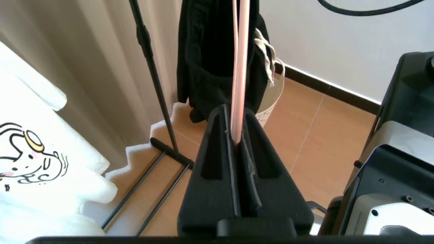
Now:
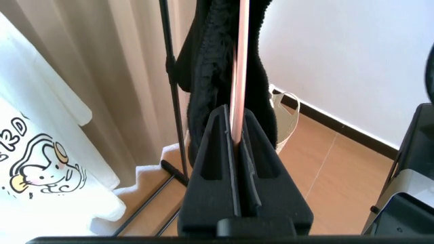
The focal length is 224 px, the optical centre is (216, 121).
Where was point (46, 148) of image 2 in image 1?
[14, 137]
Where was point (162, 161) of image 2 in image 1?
[151, 139]
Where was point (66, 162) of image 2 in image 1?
[42, 150]
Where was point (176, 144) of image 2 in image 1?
[163, 120]
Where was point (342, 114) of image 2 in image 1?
[327, 75]
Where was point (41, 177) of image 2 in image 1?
[14, 169]
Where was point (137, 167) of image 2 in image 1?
[126, 148]
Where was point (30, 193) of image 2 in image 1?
[6, 185]
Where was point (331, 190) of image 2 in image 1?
[320, 150]
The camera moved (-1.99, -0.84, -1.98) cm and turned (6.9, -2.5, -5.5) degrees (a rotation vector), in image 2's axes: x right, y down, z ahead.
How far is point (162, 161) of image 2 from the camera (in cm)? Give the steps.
In image 1: (151, 139)
Lens distortion: small
Without the rotation = (151, 139) rotated by (-6.9, 2.5, 5.5) degrees = (158, 160)
Disparity in x = 158 - 162 = -4 px, too small to triangulate
Depth by eye ~ 132.7 cm
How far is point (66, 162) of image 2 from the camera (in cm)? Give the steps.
In image 1: (42, 150)
Lens distortion: small
Without the rotation = (42, 150) rotated by (-6.9, 2.5, 5.5) degrees = (51, 160)
Disparity in x = 51 - 66 = -15 px
Pixels from centre = 51 - 216 = -165 px
Depth = (focal length * move right - pixels from centre * move ahead) / disparity = (224 * (-1.99) - (-165) * (-1.98)) / (-15) = (-445.76 - 326.7) / (-15) = -772.46 / (-15) = 51.5 cm
